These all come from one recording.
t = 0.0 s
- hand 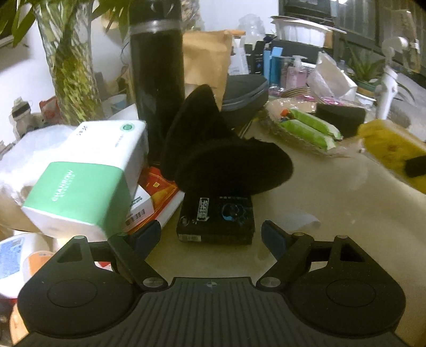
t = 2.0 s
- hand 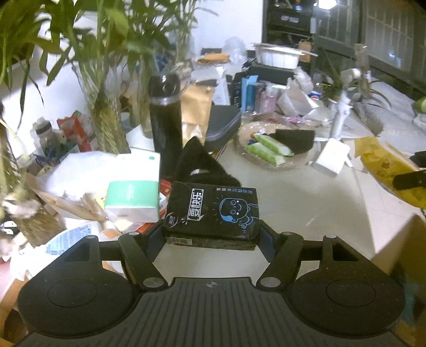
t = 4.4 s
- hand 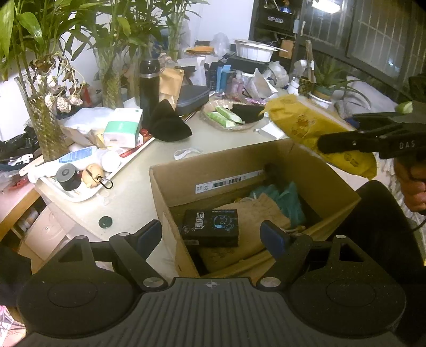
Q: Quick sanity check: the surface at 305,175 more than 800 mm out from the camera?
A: Nope.
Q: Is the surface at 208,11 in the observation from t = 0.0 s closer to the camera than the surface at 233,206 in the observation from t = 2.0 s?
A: Nope.
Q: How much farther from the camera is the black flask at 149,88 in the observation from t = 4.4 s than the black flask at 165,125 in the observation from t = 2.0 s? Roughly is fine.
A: 166 mm.
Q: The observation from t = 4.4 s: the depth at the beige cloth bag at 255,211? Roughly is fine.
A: 297 mm.
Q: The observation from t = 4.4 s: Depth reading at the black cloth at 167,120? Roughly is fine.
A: 554 mm.
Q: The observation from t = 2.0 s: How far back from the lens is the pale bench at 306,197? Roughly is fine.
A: 429 mm.
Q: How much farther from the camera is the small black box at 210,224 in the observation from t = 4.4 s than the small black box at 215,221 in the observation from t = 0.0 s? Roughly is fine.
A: 67 mm.
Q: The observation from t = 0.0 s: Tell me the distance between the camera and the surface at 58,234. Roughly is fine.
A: 135 mm.
